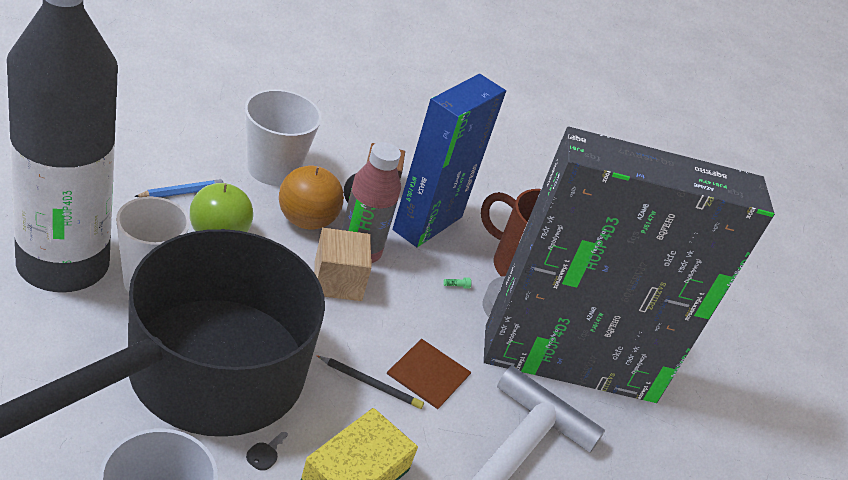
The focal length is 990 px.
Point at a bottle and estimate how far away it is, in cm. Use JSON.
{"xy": [375, 197], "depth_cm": 102.0}
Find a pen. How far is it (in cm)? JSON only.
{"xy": [372, 382], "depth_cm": 95.4}
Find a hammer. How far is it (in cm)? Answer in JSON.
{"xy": [536, 425], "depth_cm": 93.8}
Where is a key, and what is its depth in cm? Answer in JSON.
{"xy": [265, 453], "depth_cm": 87.0}
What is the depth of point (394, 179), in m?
1.023
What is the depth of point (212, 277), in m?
0.966
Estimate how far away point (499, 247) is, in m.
1.122
